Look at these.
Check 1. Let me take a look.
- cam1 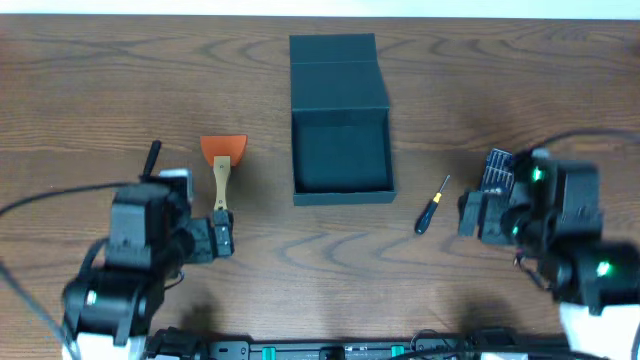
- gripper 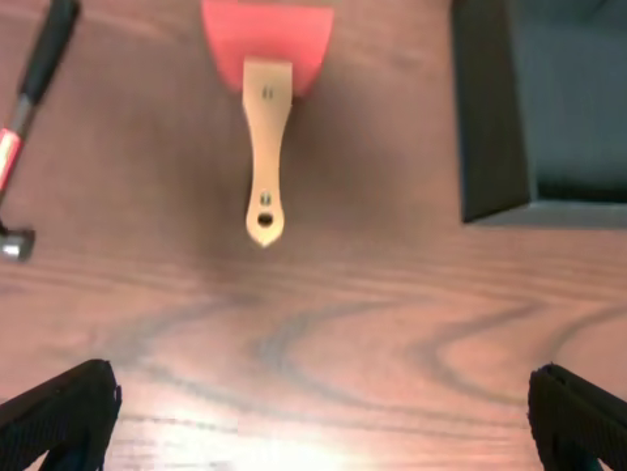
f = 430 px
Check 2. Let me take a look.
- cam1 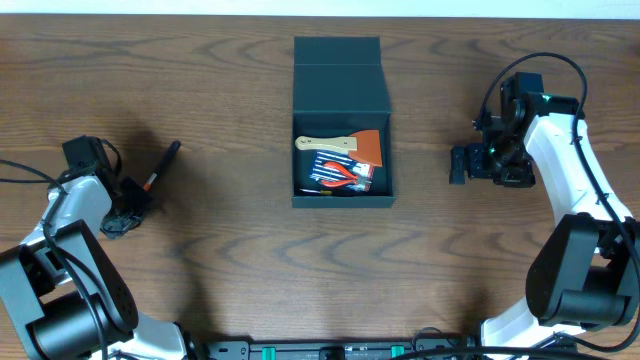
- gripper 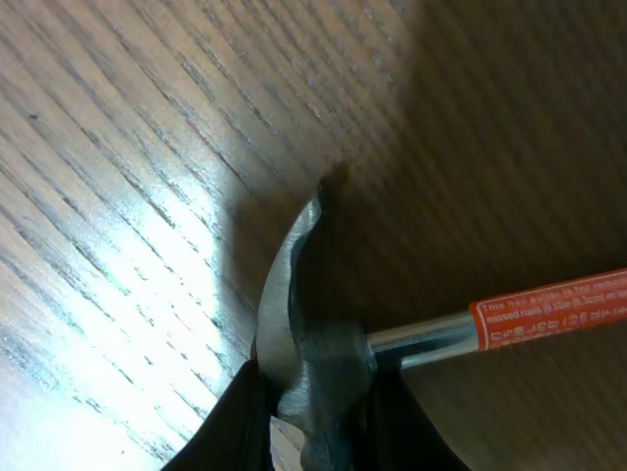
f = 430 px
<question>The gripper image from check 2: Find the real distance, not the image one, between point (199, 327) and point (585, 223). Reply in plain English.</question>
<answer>It's about 8.6 cm.</answer>
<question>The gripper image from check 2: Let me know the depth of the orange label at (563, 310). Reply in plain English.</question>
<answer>I'd estimate 8.1 cm.</answer>
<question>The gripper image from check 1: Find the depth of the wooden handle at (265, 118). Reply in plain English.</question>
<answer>I'd say 29.1 cm.</answer>
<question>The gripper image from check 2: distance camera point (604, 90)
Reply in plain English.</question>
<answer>The depth is 8.0 cm.</answer>
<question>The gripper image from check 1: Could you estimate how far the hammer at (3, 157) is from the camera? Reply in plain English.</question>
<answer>Looks like 26.7 cm.</answer>
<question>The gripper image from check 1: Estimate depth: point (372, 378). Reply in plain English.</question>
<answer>Approximately 28.9 cm.</answer>
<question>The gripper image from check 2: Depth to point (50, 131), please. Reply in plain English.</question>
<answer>8.3 cm, roughly.</answer>
